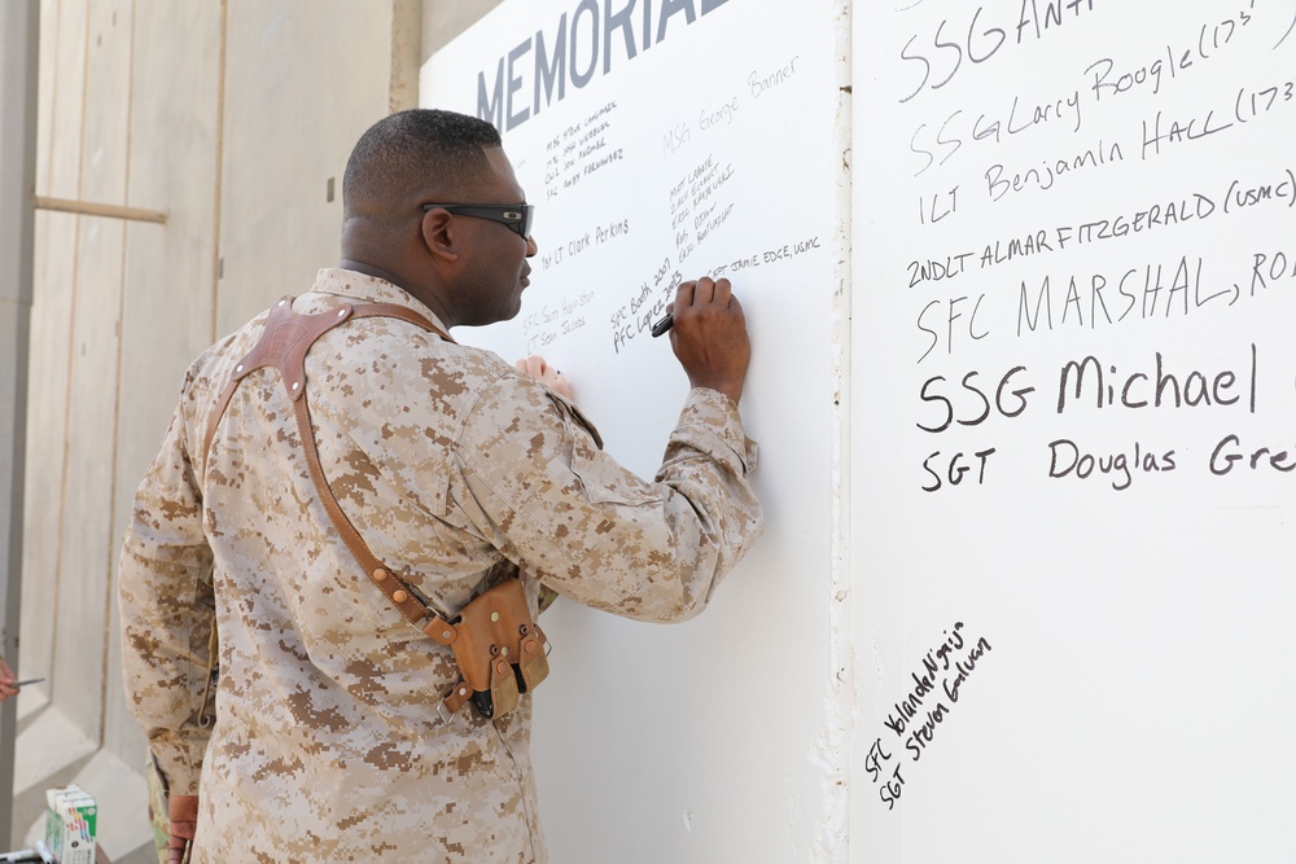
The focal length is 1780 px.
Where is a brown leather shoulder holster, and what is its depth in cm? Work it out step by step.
Pixel: (478, 623)
Edges: (268, 320), (513, 705)
Apparent size = sqrt((513 - 268)^2 + (705 - 320)^2) = 456 px
True size: about 59.5 cm
Distance from the camera = focal length * true size / apparent size = 1780 * 59.5 / 456 = 232.3 cm
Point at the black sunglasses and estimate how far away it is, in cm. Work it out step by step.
Pixel: (494, 214)
Edges: (425, 204), (532, 219)
Apparent size = sqrt((532 - 425)^2 + (219 - 204)^2) = 108 px
True size: about 14.7 cm
Distance from the camera = focal length * true size / apparent size = 1780 * 14.7 / 108 = 242.3 cm
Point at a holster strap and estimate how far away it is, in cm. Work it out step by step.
Pixel: (292, 371)
Edges: (280, 301), (439, 643)
Apparent size = sqrt((439 - 280)^2 + (643 - 301)^2) = 377 px
True size: about 49.0 cm
Distance from the camera = focal length * true size / apparent size = 1780 * 49.0 / 377 = 231.4 cm
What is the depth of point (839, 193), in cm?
242.7
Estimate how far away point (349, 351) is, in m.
2.281
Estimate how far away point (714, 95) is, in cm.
272.0
